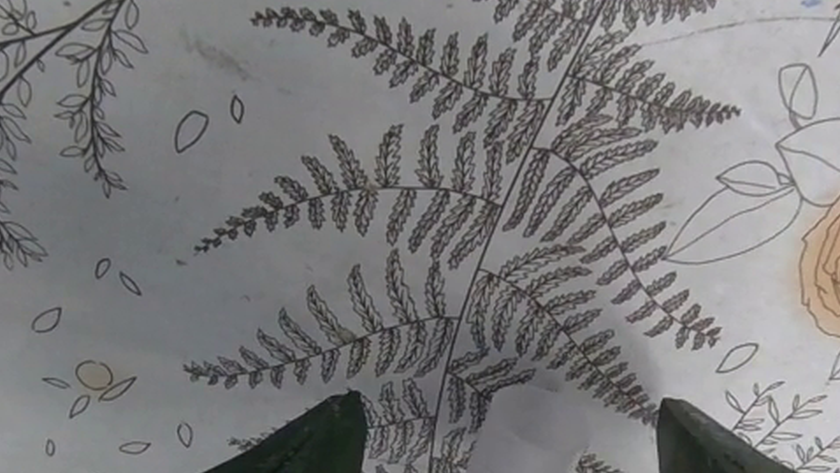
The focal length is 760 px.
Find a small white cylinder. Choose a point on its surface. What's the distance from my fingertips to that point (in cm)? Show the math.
Where the fingertips would meet: at (505, 415), depth ≈ 14.9 cm
Small white cylinder: at (536, 433), depth ≈ 16.0 cm
Forward = object depth − fingertip depth = 16.0 − 14.9 = 1.1 cm
Right of the fingertips ≈ 0.6 cm
Down from the fingertips ≈ 0.5 cm
Total distance = √(forward² + right² + down²) = √(1.1² + 0.6² + 0.5²) = 1.3 cm
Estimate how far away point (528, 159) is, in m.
0.129
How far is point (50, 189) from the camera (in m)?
0.130
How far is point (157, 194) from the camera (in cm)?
13.1
